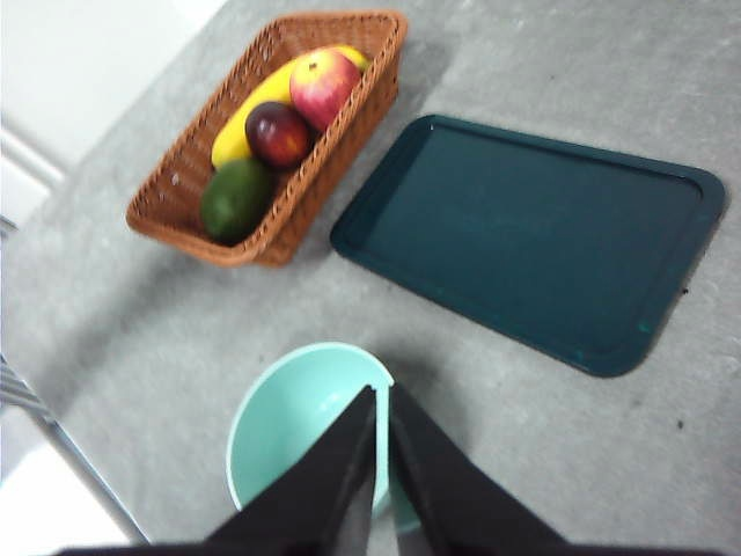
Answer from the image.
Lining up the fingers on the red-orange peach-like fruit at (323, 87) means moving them 5.0 centimetres left and 6.1 centimetres up.
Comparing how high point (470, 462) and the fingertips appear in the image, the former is lower.
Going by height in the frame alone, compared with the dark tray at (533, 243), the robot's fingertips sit lower.
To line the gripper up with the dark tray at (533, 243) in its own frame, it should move 11.2 centimetres right and 4.4 centimetres down.
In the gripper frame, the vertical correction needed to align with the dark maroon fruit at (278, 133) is 2.1 centimetres up.
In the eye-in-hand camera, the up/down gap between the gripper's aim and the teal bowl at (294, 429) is 15.9 centimetres down.
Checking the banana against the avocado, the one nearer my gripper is the avocado.
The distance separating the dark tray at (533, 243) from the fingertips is 28.7 centimetres.
